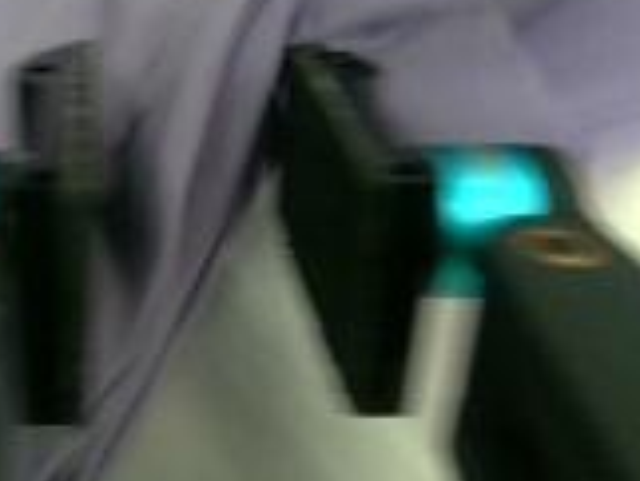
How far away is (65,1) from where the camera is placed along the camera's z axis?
0.431 ft

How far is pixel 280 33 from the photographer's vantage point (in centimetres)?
11.5

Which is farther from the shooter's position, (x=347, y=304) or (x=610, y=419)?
(x=347, y=304)

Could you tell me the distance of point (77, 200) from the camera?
76 millimetres

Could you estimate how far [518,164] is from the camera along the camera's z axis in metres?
0.090

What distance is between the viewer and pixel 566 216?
3.40 inches

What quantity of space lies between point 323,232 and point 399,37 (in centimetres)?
4.5

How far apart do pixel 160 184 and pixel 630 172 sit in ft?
0.245

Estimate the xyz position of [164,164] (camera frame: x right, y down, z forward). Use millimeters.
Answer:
(-19, -9, 107)

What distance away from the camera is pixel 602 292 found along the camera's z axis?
7.5 centimetres

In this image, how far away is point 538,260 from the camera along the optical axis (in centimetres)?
7.9

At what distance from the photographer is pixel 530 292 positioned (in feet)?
0.246

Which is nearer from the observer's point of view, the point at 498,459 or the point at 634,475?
the point at 634,475

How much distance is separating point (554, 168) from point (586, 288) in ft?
0.059

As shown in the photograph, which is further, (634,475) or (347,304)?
(347,304)

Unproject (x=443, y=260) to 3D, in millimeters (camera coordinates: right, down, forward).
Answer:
(11, 2, 88)

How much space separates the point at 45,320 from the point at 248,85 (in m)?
0.046

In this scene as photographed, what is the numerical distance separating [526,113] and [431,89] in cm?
1.4

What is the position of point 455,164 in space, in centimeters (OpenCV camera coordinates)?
(1.2, -0.7, 8.9)

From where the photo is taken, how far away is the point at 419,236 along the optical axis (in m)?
0.089

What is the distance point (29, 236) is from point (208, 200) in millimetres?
38
